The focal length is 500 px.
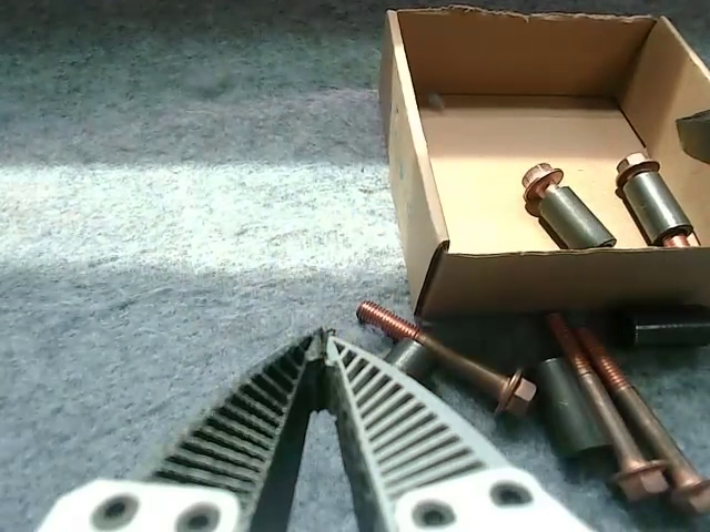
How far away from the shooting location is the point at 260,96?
29.5 centimetres

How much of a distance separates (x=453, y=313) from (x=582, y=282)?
0.168 ft

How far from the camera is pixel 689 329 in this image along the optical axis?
203 millimetres

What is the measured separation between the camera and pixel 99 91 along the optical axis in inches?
11.46

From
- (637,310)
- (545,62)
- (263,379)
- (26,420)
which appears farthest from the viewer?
(545,62)

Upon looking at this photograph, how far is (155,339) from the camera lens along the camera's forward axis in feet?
0.664

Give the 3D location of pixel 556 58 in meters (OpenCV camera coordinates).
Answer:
(0.115, -0.118, 0.287)

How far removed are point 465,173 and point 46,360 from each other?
8.21 inches

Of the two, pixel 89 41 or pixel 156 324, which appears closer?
pixel 156 324

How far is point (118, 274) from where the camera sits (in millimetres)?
219

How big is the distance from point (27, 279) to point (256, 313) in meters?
0.100

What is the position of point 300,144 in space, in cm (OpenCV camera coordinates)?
(-3.0, -6.6, 27.3)

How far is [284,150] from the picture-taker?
27.0cm

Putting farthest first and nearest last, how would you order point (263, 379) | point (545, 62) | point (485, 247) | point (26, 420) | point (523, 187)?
point (545, 62) > point (523, 187) > point (485, 247) > point (26, 420) > point (263, 379)

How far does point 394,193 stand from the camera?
0.249 meters

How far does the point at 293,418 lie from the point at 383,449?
0.075ft

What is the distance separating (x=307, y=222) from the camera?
24.2 centimetres

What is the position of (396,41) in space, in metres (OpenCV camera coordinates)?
(0.020, -0.107, 0.241)

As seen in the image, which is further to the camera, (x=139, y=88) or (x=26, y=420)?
(x=139, y=88)

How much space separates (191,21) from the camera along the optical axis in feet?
1.107

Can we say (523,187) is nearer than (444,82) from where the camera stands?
Yes

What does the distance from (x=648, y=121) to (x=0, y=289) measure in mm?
333

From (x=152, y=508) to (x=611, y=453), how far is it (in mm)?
165
